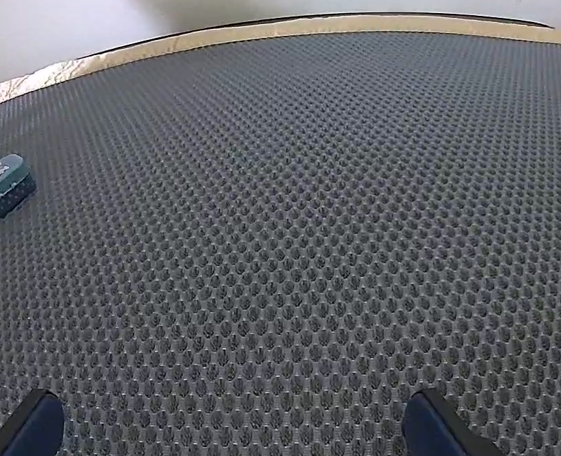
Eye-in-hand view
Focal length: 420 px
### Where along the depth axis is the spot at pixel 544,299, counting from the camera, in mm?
Roughly 140 millimetres.

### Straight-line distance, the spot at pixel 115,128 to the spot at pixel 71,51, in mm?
Roughly 227 millimetres.

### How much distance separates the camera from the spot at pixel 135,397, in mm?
Roughly 130 millimetres.

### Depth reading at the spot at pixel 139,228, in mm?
Roughly 188 millimetres.

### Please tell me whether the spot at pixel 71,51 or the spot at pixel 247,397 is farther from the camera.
The spot at pixel 71,51.

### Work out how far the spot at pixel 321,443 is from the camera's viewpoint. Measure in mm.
Roughly 115 millimetres.

